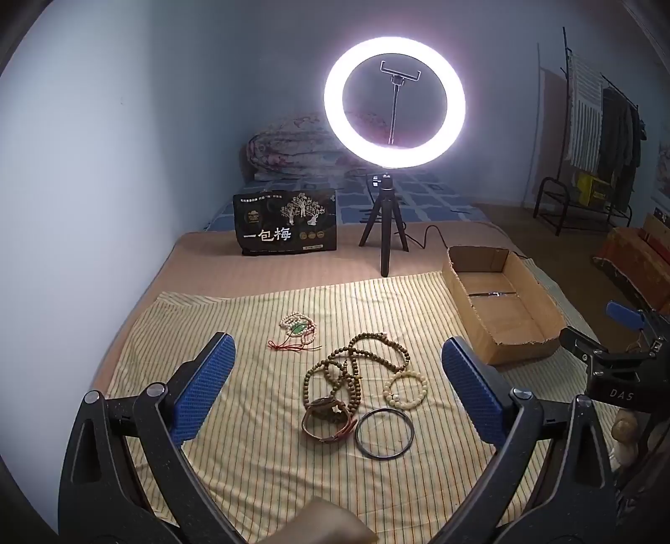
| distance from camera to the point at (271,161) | 116cm. |
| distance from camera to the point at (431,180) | 122cm. |
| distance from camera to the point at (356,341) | 38cm. |
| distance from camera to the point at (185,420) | 6cm. |
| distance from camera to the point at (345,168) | 123cm. |
